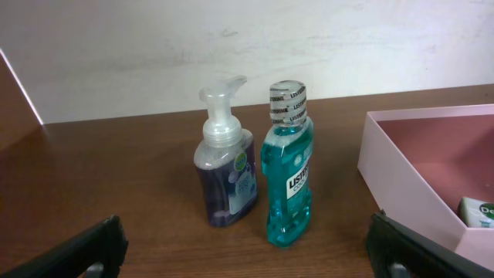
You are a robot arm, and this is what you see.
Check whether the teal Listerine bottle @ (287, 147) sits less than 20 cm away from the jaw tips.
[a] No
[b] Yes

b

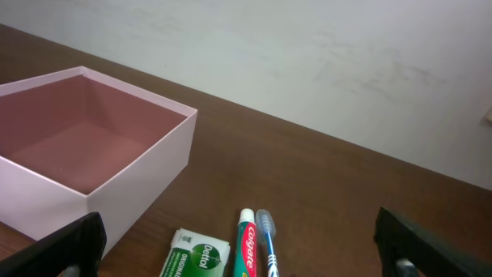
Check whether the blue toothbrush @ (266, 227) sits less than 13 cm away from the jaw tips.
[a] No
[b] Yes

a

